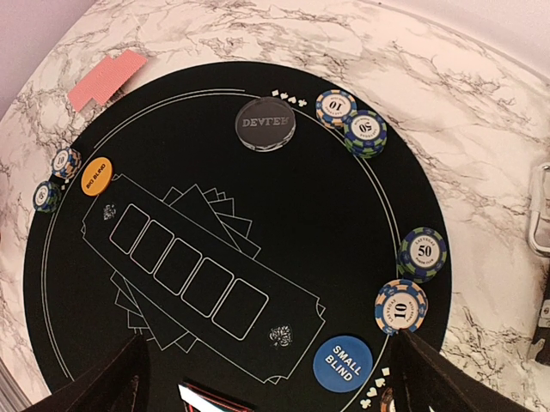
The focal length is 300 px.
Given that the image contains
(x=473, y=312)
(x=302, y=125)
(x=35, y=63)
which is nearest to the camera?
(x=473, y=312)

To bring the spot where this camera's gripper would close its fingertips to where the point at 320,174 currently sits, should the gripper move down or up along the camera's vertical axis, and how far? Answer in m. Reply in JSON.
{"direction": "up", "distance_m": 0.079}

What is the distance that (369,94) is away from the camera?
11.36 inches

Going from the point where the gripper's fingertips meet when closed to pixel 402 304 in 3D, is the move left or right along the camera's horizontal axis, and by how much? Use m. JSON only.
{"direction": "right", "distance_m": 0.100}

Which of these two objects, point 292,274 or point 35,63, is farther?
point 35,63

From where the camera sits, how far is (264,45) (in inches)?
13.24

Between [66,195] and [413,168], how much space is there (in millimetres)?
396

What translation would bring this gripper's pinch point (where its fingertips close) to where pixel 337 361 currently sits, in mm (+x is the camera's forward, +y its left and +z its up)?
(117, -55, -75)

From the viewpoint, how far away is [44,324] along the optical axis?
26.6 centimetres

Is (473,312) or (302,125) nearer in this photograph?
(473,312)

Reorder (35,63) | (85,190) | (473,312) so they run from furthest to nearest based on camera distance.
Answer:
(35,63)
(85,190)
(473,312)

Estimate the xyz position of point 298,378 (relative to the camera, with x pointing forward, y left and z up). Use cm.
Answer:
(21.4, -2.5, -14.3)

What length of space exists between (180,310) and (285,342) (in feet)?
0.32

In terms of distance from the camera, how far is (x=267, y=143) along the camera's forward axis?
0.28 m

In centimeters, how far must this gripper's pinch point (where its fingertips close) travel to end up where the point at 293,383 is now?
15.4

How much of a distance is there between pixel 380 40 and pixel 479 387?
0.37 metres

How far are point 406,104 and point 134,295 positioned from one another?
33.9 cm

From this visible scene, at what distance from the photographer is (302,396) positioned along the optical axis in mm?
208

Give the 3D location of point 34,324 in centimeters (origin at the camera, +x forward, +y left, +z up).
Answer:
(26.8, 29.0, -15.1)

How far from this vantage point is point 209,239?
265 millimetres

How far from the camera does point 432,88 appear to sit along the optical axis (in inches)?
11.01

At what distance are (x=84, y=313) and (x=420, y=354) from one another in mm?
316

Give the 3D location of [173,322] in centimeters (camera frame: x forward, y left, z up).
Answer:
(24.6, 8.6, -10.8)

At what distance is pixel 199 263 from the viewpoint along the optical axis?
0.851 ft

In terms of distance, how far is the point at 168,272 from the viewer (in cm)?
26.2

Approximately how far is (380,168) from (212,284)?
18.4 cm

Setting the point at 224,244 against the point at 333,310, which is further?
the point at 224,244
